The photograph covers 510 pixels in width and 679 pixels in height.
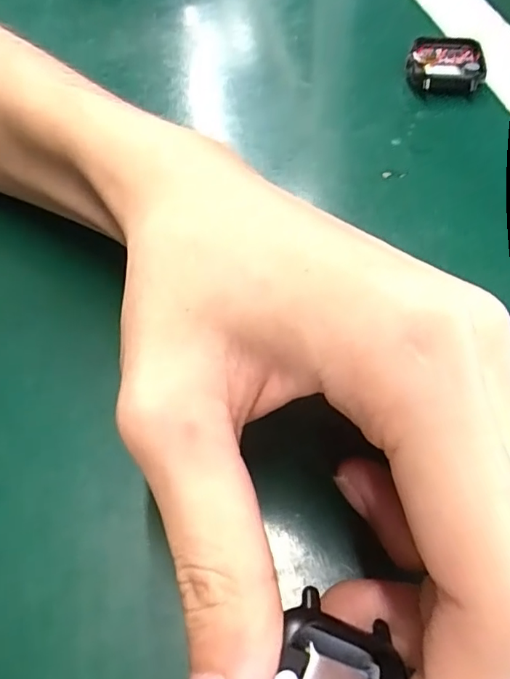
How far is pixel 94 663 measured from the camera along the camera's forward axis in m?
0.122

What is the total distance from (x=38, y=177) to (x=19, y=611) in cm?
13.7

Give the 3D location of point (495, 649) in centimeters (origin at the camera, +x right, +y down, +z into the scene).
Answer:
(3.9, 5.0, 8.2)

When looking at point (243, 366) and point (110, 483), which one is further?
point (110, 483)

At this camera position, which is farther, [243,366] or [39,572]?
[39,572]

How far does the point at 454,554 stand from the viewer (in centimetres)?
8.3

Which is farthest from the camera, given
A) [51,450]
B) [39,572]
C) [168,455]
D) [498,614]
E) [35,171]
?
[35,171]

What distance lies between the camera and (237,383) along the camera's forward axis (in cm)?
10.9

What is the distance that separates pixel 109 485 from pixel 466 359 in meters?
0.108

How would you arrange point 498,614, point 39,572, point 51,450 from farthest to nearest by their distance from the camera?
point 51,450, point 39,572, point 498,614

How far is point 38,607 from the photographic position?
5.10 inches

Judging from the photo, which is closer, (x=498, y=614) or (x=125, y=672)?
(x=498, y=614)

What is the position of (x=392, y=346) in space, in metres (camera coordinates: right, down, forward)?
(0.023, 0.001, 0.086)

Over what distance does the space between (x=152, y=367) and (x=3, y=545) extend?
0.251 feet

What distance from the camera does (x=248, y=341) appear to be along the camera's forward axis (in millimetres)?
106

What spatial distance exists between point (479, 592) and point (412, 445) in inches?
0.99

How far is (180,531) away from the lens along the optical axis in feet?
0.329

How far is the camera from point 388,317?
0.087 metres

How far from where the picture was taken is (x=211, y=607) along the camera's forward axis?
9.4 cm

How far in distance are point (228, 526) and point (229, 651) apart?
0.021m

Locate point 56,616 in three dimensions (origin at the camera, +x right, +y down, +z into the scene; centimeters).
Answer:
(-5.0, 7.0, 12.8)

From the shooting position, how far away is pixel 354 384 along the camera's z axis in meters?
0.090

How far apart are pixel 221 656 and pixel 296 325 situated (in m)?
0.061
